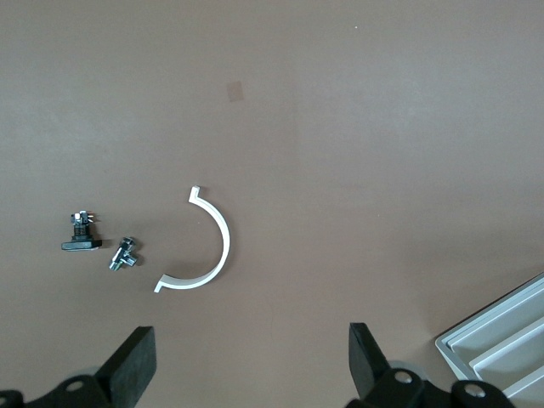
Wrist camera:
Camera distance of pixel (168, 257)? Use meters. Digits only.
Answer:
0.569
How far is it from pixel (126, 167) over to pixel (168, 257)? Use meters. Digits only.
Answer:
0.166
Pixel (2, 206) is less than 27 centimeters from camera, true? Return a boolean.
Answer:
false
